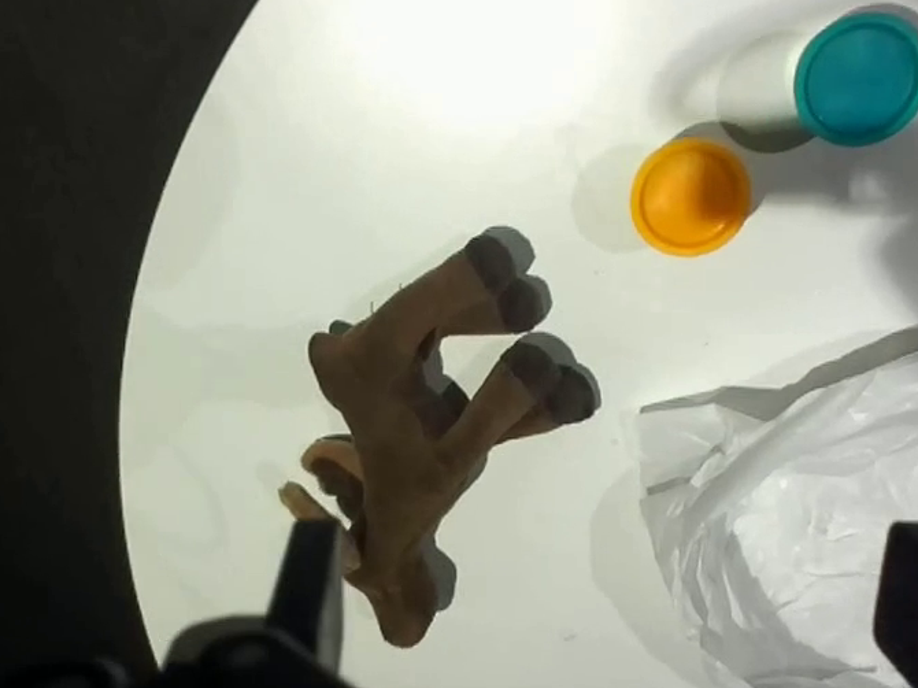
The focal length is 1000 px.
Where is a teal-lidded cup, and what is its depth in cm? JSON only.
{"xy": [862, 84], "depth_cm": 40.7}
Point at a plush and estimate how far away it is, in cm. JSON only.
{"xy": [399, 468], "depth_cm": 52.7}
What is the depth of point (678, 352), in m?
0.52
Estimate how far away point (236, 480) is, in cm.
62.2
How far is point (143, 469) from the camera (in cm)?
63.4
